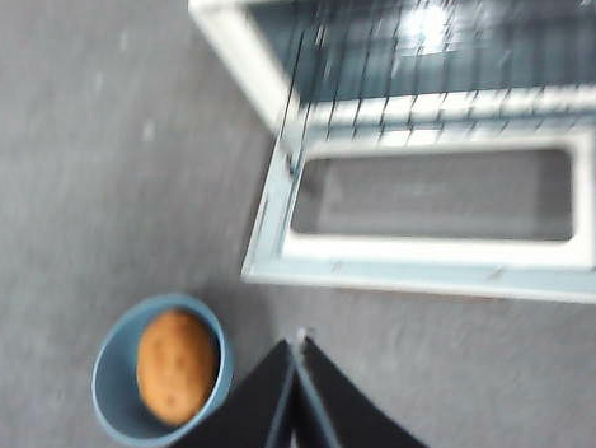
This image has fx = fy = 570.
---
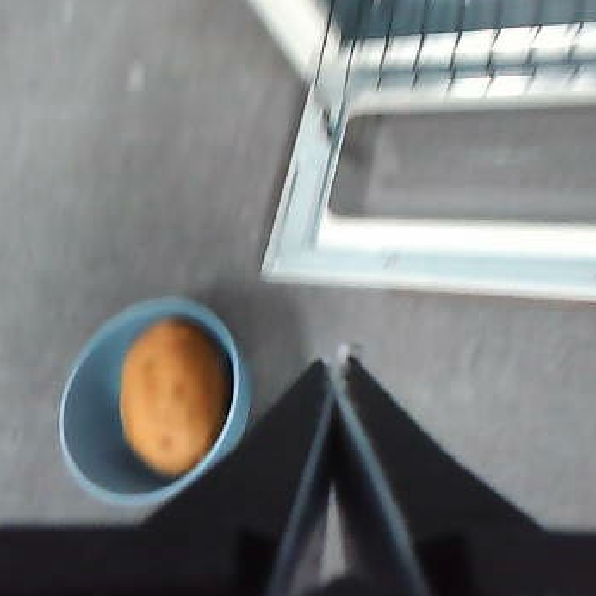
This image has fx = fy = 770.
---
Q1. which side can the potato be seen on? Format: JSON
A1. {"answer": "left"}

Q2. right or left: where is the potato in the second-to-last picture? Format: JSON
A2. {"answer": "left"}

